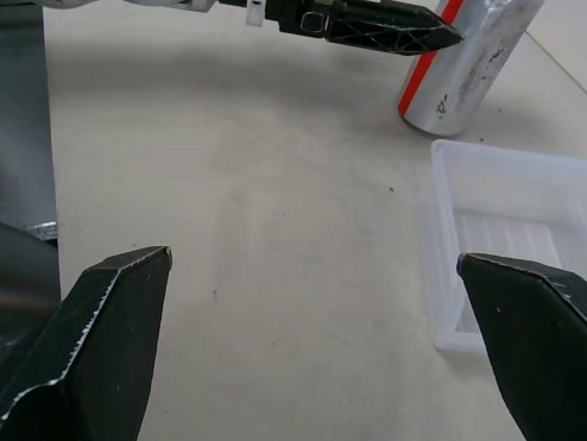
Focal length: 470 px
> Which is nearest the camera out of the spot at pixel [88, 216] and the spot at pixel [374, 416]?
the spot at pixel [374, 416]
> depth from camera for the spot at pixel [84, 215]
25.1 cm
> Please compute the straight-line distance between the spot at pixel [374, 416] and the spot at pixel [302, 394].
3.4 cm
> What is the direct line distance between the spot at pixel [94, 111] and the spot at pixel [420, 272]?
22.7 cm
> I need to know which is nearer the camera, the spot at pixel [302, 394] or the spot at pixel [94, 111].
the spot at pixel [302, 394]
